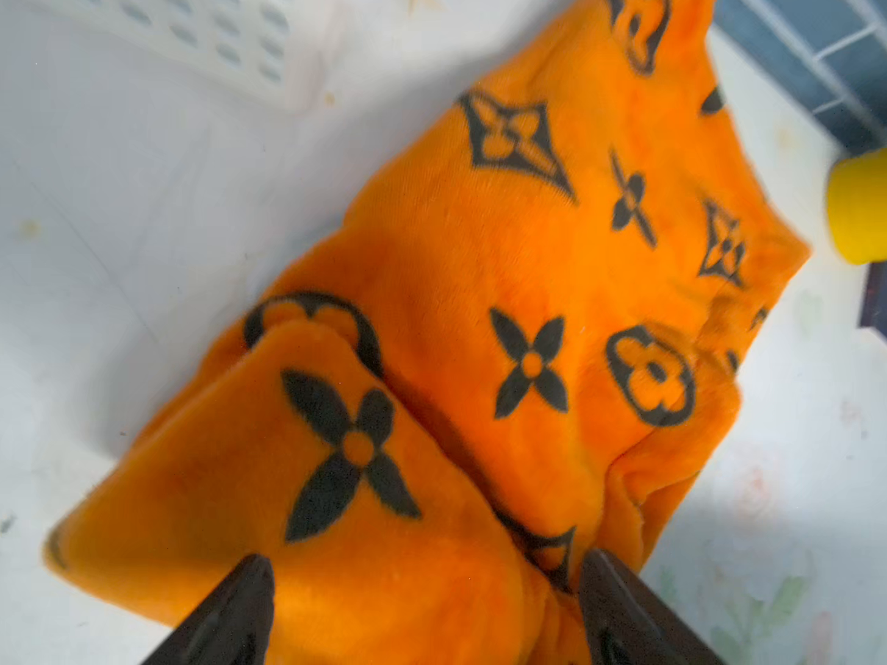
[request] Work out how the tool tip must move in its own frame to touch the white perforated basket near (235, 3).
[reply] left: 5.9 cm, up: 11.1 cm, forward: 8.8 cm
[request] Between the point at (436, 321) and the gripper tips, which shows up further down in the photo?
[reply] the gripper tips
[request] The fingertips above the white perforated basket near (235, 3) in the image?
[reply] no
